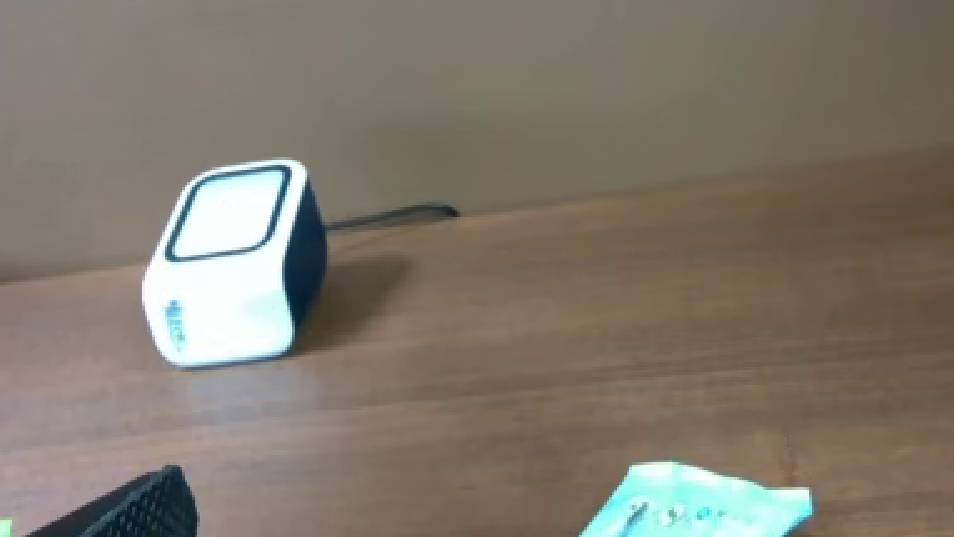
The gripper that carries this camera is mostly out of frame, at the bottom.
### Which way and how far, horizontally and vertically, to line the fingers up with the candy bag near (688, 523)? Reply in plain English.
3.6 cm right and 15.0 cm down in the end effector's frame.

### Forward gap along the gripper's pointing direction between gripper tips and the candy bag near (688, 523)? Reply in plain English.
Approximately 14.8 cm.

